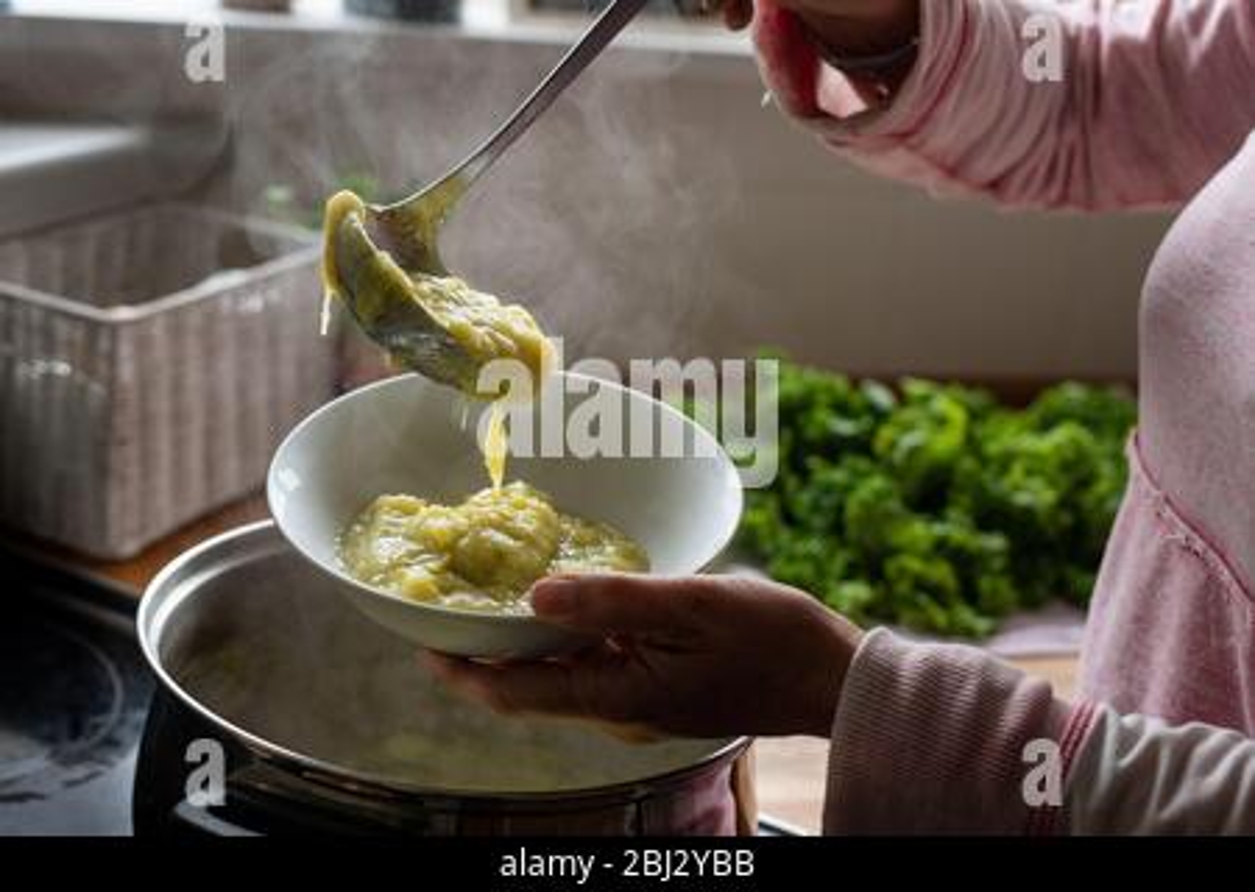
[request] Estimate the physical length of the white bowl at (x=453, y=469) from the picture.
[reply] 0.174m.
